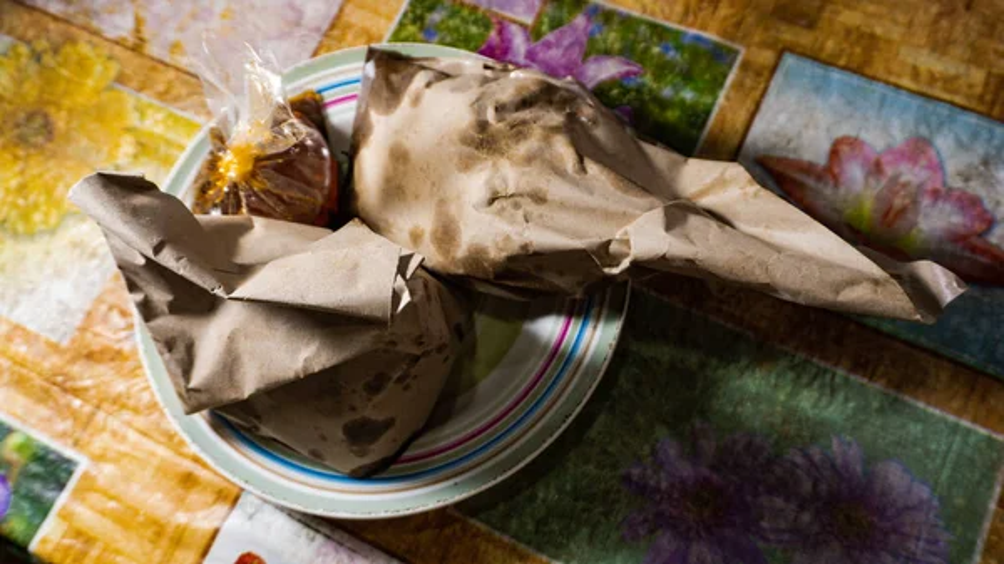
Input: How much distance separates the camera from the ceramic plate seen at <472, 402>?
Output: Somewhere near 53.4 cm.
Input: depth check: the spot at <126, 57> vs the clear plastic bag seen at <261, 143>, which is farther
Output: The spot at <126, 57> is more distant.
Input: In terms of distance from the camera, by what margin does the spot at <47, 353> exceed the stained paper wrapper seen at <588, 196>?
Output: The gap is 12.6 cm.
Input: What depth does the camera see the spot at <993, 280> at?
Output: Close to 55.7 cm.
Input: Are the camera and the spot at <188, 270> separated by more than 20 cm? Return a boolean.
Output: True
Input: Next, the distance between the stained paper wrapper seen at <588, 196> and the clear plastic bag seen at <261, 143>.
Output: Straight line: 15.6 cm.
